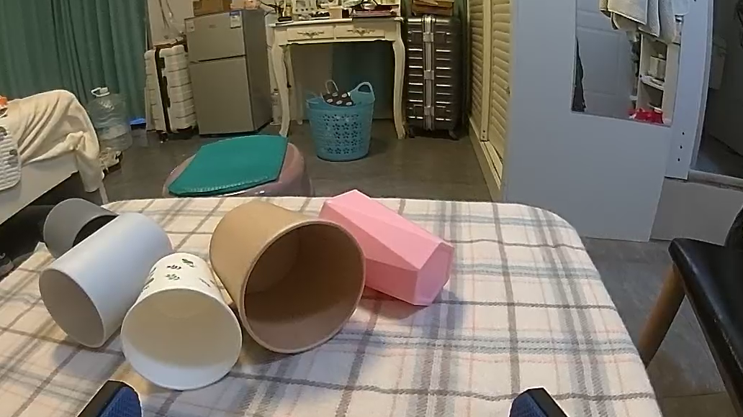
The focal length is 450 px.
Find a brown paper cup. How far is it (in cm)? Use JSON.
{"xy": [289, 270], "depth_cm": 34.6}
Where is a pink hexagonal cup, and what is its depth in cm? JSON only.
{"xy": [409, 260], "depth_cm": 29.3}
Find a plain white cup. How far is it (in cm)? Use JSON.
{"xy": [181, 335], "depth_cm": 25.1}
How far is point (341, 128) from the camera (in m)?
2.05
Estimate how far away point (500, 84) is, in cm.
150.0
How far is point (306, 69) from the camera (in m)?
2.60
